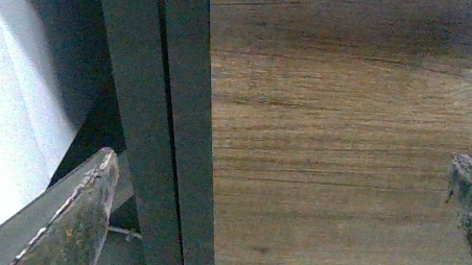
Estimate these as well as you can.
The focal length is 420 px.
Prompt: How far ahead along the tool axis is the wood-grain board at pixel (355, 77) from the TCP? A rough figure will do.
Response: The approach-axis offset between the TCP and the wood-grain board at pixel (355, 77) is 151 millimetres.

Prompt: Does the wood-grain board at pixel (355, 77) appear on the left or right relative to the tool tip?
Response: To bring the tool in line with the wood-grain board at pixel (355, 77), nudge it right.

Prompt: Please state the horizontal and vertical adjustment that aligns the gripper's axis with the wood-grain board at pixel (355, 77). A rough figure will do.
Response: The alignment correction needed for the wood-grain board at pixel (355, 77) in the gripper's frame is 62 millimetres to the right and 63 millimetres down.

